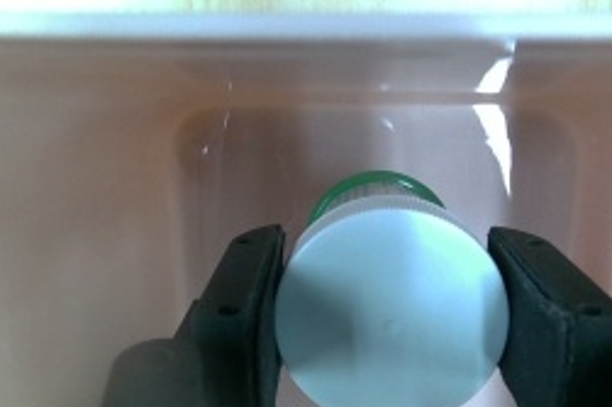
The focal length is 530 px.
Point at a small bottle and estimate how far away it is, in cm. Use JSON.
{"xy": [391, 318], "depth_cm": 8.8}
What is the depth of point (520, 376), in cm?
8.6
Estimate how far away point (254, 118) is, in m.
0.18
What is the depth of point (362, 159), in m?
0.18
